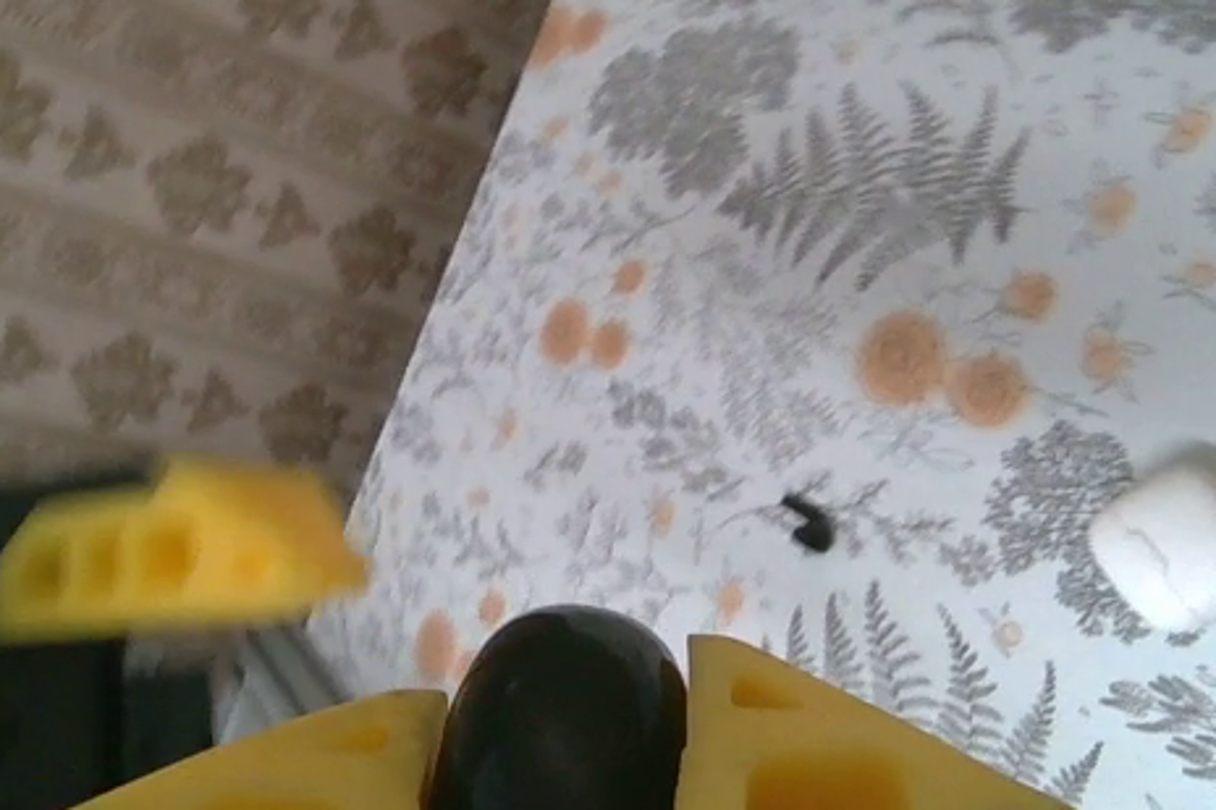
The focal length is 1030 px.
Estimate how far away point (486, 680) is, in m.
0.081
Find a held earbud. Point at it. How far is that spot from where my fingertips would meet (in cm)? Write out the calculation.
Where the fingertips would meet: at (531, 714), depth ~ 9.3 cm
Held earbud: at (551, 743), depth ~ 7.4 cm
Forward = object depth - fingertip depth = 7.4 - 9.3 = -1.9 cm
Right of the fingertips ~ 0.1 cm
Down from the fingertips ~ -0.5 cm
Distance = sqrt(forward**2 + right**2 + down**2) = sqrt((-1.9)**2 + 0.1**2 + (-0.5)**2) = 2.0 cm
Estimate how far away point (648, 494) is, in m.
0.514
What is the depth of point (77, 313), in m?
0.663
